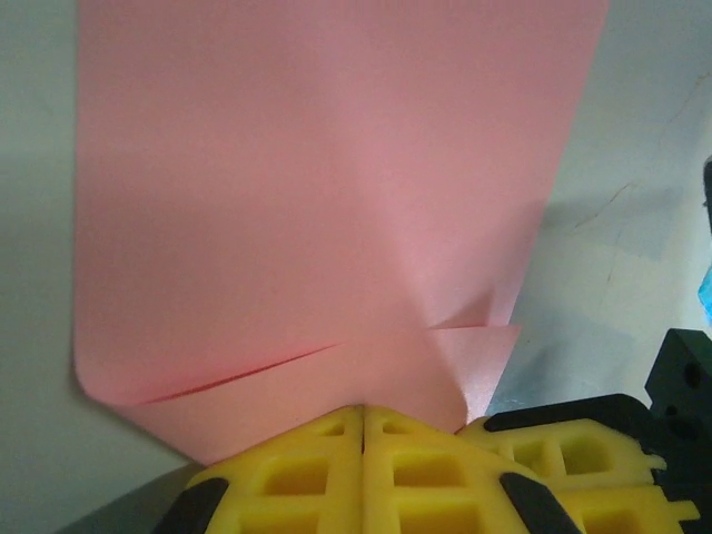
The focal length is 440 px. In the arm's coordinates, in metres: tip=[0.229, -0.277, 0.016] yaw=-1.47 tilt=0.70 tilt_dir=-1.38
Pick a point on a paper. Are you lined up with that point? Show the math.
Paper: at (309, 177)
Spot straight below the gripper: (359, 425)
Offset right in the image: about -0.009 m
Offset up in the image: about 0.054 m
Image right, in the arm's axes = (cos(yaw), sin(yaw)) = (cos(-1.47), sin(-1.47)) = (0.101, -0.995)
Image up, in the arm's axes = (-sin(yaw), cos(yaw)) = (0.995, 0.101)
Move = offset right * image right + offset up * image up = -0.009 * (0.101, -0.995) + 0.054 * (0.995, 0.101) = (0.053, 0.014) m
Goal = tip + move = (0.229, -0.277) + (0.053, 0.014) = (0.282, -0.263) m
Distance to move = sqrt(0.053^2 + 0.014^2) = 0.055 m
Lined up (within 0.02 m)? 0.055 >= 0.02, so no
